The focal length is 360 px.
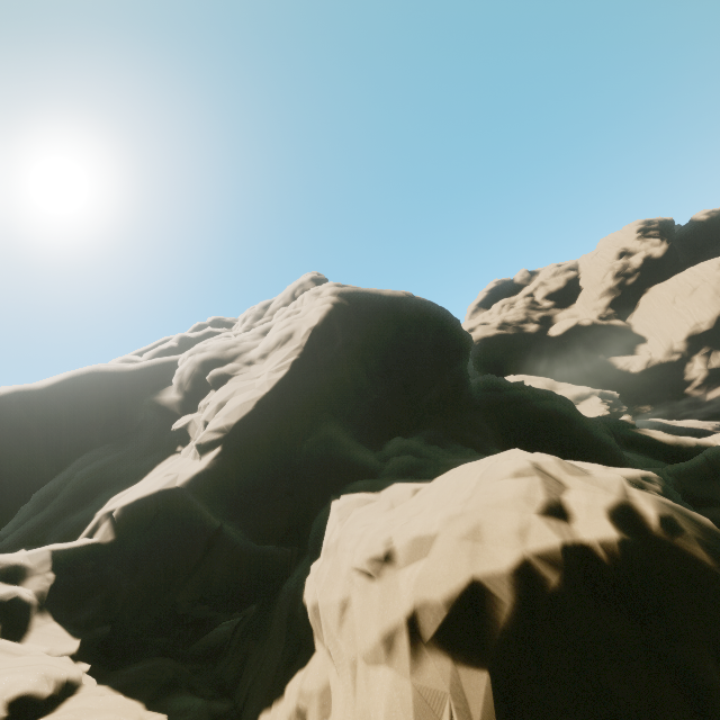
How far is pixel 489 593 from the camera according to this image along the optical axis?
19.7 ft

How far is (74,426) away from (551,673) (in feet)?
91.1

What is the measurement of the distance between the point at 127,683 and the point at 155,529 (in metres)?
4.20

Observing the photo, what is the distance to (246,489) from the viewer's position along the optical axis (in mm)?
12125

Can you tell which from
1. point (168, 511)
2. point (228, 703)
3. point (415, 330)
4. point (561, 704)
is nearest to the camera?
point (561, 704)

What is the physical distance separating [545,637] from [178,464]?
1419cm

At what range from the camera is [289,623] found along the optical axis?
8.82m

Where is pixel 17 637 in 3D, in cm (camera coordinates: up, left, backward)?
(-626, 773, -812)

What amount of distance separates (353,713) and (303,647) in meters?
2.86

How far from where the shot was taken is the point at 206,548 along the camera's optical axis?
1210cm

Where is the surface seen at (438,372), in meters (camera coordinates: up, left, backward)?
(-0.78, -4.69, -21.59)

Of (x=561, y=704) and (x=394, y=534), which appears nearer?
(x=561, y=704)

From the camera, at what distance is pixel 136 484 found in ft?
48.4

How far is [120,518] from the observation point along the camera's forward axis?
41.5 ft

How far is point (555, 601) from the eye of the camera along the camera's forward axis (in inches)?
228

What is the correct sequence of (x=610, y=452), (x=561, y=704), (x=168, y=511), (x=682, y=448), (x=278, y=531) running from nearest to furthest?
(x=561, y=704), (x=278, y=531), (x=168, y=511), (x=610, y=452), (x=682, y=448)

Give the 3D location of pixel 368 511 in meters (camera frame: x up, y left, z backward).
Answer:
(-4.00, -0.22, -9.52)

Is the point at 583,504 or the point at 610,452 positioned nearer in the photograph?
the point at 583,504

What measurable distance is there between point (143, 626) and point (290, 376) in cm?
1012

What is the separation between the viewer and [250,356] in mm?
22062

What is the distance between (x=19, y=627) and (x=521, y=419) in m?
21.3

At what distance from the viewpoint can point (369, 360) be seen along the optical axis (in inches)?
818

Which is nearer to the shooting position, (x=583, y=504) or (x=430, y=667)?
(x=430, y=667)
